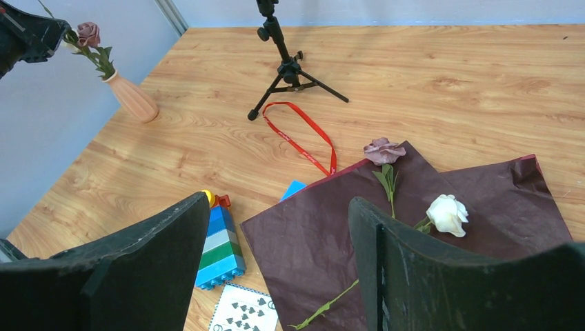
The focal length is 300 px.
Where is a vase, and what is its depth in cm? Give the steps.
Pixel: (134, 100)
Endpoints: (109, 78), (155, 117)
Apparent size = sqrt((155 - 109)**2 + (117 - 78)**2) = 60 px
Real size ~ 12.3 cm
Distance from the camera = focal length * real size / apparent size = 300 * 12.3 / 60 = 61.5 cm
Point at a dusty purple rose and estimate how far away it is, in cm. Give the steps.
Pixel: (383, 153)
Endpoints: (370, 160), (395, 143)
Apparent size = sqrt((395 - 370)**2 + (160 - 143)**2) = 30 px
Real size ~ 4.2 cm
Distance from the camera = focal length * real size / apparent size = 300 * 4.2 / 30 = 42.0 cm
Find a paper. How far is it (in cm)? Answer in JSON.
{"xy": [244, 310], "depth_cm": 38.6}
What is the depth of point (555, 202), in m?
0.326
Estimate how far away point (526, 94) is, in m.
0.428
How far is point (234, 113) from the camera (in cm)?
61.1
